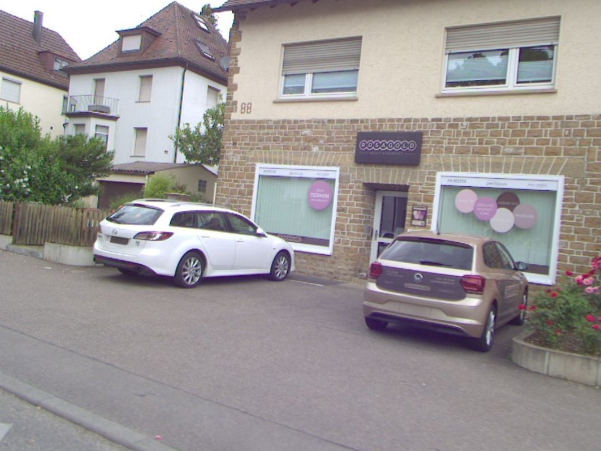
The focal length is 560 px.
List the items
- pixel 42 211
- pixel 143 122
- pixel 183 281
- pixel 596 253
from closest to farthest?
pixel 183 281, pixel 596 253, pixel 42 211, pixel 143 122

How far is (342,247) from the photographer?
1342 cm

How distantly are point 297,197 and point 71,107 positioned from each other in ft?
76.4

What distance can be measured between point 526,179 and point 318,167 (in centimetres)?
492

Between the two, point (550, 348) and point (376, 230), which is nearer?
point (550, 348)

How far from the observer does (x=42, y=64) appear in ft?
126

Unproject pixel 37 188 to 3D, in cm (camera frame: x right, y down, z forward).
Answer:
(-604, -81, 1289)

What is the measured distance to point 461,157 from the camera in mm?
11978

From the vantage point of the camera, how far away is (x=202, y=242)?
10103 mm

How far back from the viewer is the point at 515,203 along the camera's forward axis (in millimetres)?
11360

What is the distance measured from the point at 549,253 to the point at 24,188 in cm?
1129

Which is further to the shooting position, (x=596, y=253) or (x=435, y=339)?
(x=596, y=253)

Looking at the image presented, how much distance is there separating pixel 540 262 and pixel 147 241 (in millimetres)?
7650

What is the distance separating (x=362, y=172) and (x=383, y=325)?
5.94 m

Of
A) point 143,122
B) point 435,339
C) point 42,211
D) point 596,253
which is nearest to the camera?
point 435,339

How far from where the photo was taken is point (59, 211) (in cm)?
1123

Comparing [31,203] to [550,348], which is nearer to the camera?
[550,348]

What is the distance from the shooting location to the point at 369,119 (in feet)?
43.4

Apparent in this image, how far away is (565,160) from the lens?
1088 centimetres

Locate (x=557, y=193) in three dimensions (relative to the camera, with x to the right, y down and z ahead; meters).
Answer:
(5.14, -0.60, 11.12)

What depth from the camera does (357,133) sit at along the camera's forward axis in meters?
13.4

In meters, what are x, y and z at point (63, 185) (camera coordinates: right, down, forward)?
(-5.58, -0.89, 13.19)

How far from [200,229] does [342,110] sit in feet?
17.4
